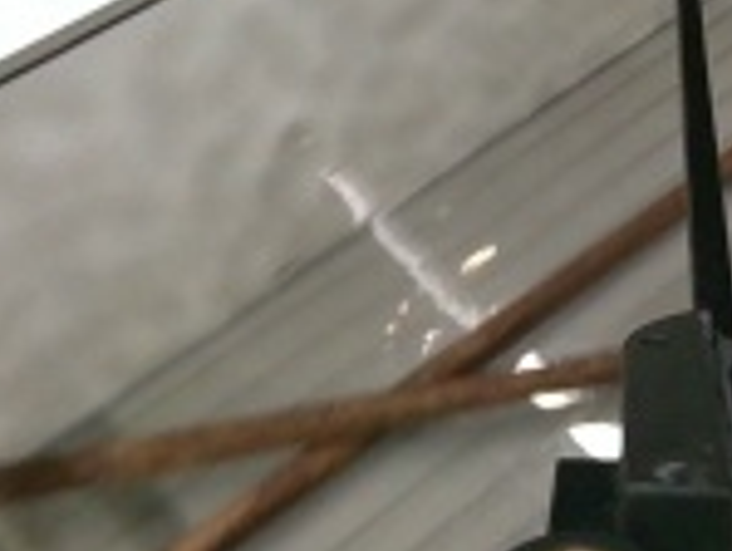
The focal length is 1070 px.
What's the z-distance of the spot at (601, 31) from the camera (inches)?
Maybe 9.8 in.
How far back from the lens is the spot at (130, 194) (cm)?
Roughly 20.5 cm.
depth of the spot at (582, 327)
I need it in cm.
About 21.4 cm from the camera.
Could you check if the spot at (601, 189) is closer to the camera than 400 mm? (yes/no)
Yes.
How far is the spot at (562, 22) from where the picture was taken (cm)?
Looks like 24.1 cm.
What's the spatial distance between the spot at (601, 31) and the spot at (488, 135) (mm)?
Around 37 mm.
